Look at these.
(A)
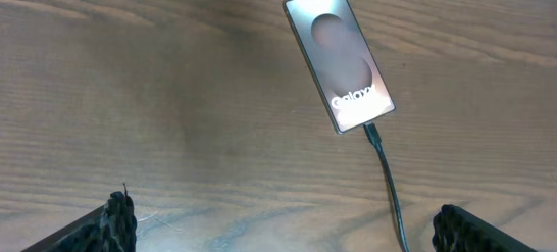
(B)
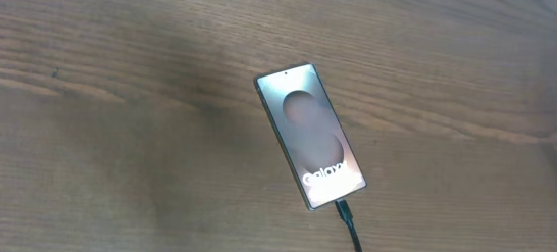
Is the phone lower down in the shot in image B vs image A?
Yes

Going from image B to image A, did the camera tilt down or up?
Down

